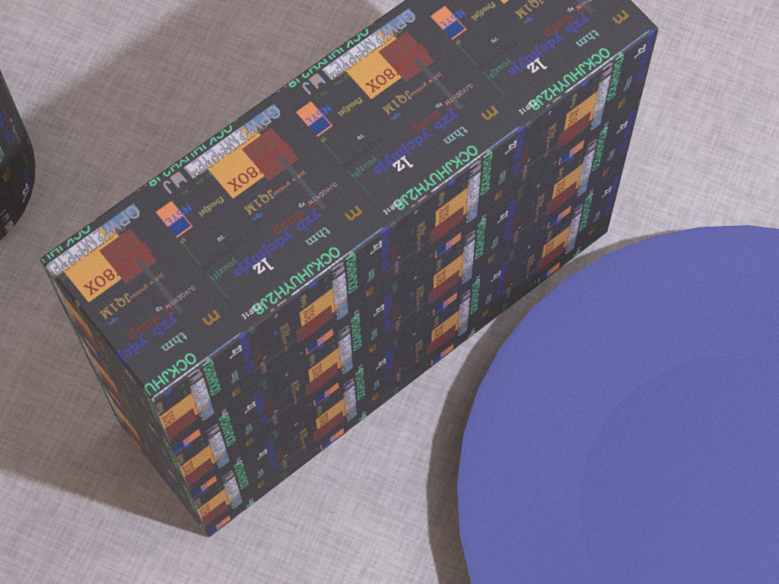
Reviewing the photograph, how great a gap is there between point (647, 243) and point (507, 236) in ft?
0.278

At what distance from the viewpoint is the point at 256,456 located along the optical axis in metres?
0.664

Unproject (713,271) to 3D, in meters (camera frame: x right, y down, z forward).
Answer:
(0.126, -0.008, 0.724)

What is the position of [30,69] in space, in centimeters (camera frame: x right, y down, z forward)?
(-15.0, -9.3, 77.9)

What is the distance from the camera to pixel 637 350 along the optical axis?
0.722m

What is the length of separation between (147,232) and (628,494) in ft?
0.766

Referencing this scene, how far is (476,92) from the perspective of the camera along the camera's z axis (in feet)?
1.924

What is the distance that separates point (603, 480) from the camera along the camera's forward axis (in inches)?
27.84

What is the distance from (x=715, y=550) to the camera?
2.286ft

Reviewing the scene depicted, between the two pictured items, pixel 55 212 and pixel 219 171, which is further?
pixel 55 212

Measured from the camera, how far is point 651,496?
705 millimetres

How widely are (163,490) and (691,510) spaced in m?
0.201

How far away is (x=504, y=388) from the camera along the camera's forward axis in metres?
0.704

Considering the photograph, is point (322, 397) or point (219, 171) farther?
point (322, 397)

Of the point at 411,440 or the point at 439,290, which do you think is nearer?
the point at 439,290

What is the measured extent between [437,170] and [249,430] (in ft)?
0.395

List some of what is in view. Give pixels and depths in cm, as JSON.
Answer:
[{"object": "box", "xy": [351, 233], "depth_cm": 56.9}]

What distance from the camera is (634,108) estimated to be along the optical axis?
25.36 inches
